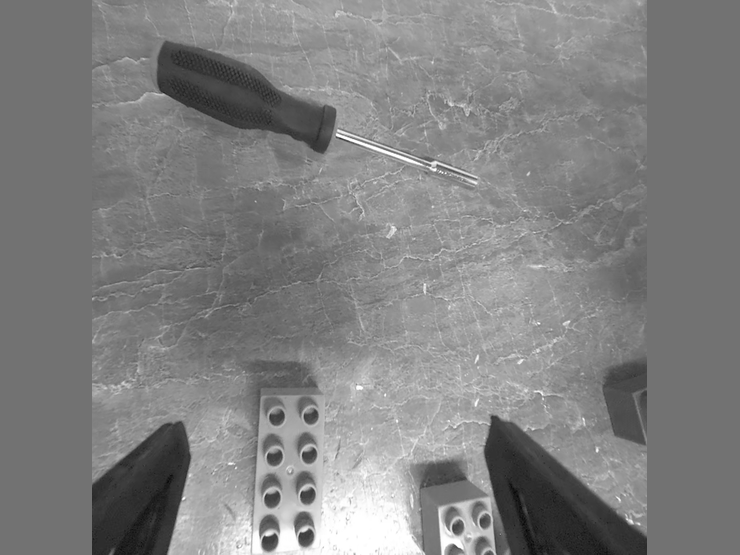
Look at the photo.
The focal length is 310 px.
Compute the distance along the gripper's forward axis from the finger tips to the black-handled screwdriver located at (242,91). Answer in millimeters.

About 113 millimeters.

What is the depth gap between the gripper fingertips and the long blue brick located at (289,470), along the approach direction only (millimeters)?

About 27 millimeters.

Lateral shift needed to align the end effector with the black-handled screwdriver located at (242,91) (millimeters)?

Left: 44 millimeters.

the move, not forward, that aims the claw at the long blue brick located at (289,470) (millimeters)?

Left: 20 millimeters, down: 55 millimeters.

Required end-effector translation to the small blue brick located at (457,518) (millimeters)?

Right: 64 millimeters, down: 87 millimeters, forward: 24 millimeters.

